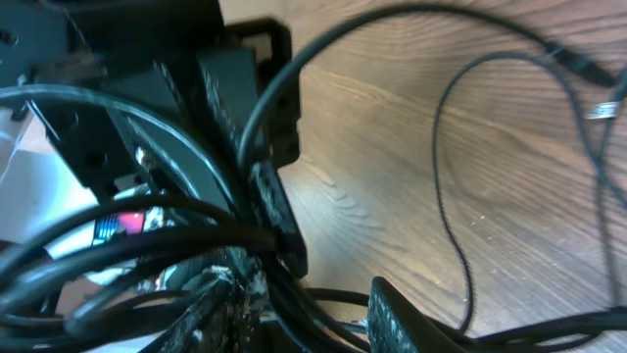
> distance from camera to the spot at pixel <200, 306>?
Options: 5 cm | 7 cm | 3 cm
7 cm
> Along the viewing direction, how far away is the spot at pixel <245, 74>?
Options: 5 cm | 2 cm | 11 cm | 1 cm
11 cm
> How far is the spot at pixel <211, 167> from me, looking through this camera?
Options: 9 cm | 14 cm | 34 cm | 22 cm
9 cm
